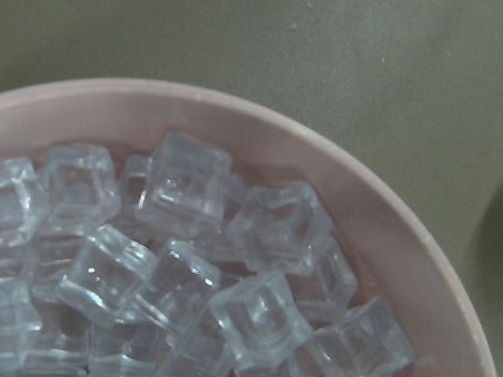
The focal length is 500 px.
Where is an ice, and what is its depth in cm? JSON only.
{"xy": [180, 204], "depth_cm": 15.0}
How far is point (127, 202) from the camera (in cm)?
15.5
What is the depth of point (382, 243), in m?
0.145
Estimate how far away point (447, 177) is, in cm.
24.5
